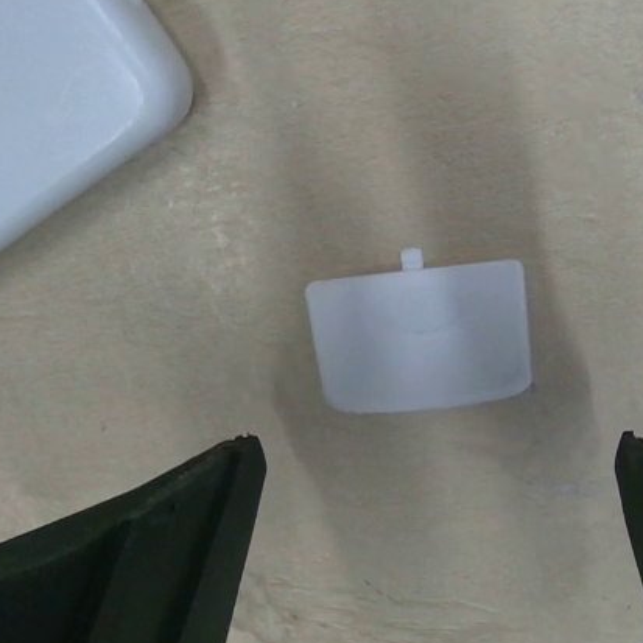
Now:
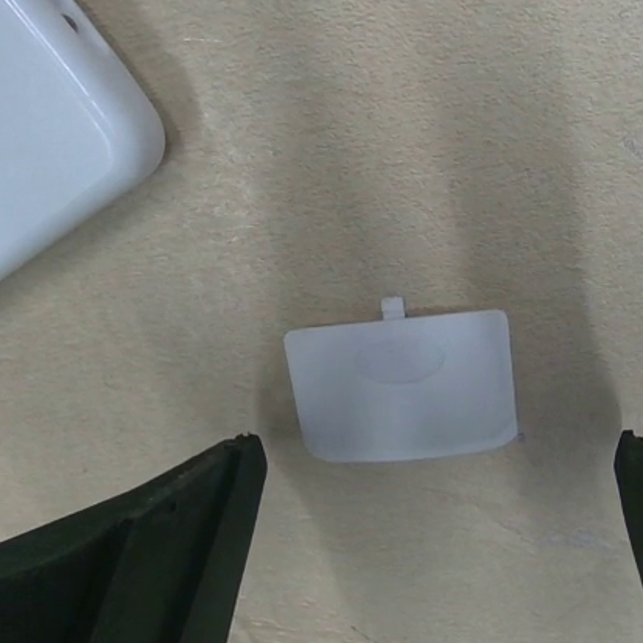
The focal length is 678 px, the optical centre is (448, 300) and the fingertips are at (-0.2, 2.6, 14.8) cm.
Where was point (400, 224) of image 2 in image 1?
[420, 176]
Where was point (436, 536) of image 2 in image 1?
[450, 488]
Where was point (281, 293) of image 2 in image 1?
[302, 245]
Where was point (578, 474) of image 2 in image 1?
[588, 423]
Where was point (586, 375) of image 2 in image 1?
[596, 325]
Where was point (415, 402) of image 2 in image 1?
[432, 352]
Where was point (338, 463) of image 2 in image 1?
[356, 414]
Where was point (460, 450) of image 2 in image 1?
[475, 400]
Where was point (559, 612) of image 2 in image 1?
[568, 562]
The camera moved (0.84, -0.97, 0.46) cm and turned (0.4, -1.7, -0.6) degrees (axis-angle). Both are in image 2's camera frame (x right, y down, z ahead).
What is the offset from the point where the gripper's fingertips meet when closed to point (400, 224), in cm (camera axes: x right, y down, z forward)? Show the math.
Match in image 1: (420, 176)
Lens distortion: small
With the camera's turn undone = (420, 176) rotated by (-0.4, 1.7, 0.6) degrees = (441, 181)
Parallax in y = 181 − 224 = -43 px
Pixels from centre = 181 − 300 = -119 px
Depth = (focal length × move down − pixels from centre × move ahead) ÷ parallax = (678 × (-0.97) − (-119) × 0.46) ÷ (-43) = (-657.66 − (-54.74)) ÷ (-43) = -602.92 ÷ (-43) = 14.0 cm
Right of the camera = (x − centre x) × depth ÷ focal length = (400 − 448) × 14.0 ÷ 678 = -1.0 cm
Down from the camera = (y − centre y) × depth ÷ focal length = (224 − 300) × 14.0 ÷ 678 = -1.6 cm
Offset = (right, down, depth) − fingertips = (-1.0, -1.6, 14.0) − (-0.2, 2.6, 14.8) = (-0.8, -4.2, -0.8) cm
Between the fingers? no
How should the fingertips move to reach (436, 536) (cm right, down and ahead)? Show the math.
Match in image 1: (450, 488)
Lens distortion: small
With the camera's turn undone = (450, 488) rotated by (-0.4, 1.7, 0.6) degrees = (468, 493)
Parallax in y = 493 − 536 = -43 px
Pixels from centre = 493 − 300 = 193 px
Depth = (focal length × move down − pixels from centre × move ahead) ÷ parallax = (678 × (-0.97) − 193 × 0.46) ÷ (-43) = (-657.66 − 88.78) ÷ (-43) = -746.44 ÷ (-43) = 17.4 cm
Right of the camera = (x − centre x) × depth ÷ focal length = (436 − 448) × 17.4 ÷ 678 = -0.3 cm
Down from the camera = (y − centre y) × depth ÷ focal length = (536 − 300) × 17.4 ÷ 678 = 6.1 cm
Offset = (right, down, depth) − fingertips = (-0.3, 6.1, 17.4) − (-0.2, 2.6, 14.8) = (-0.1, 3.5, 2.6) cm
Between the fingers? no
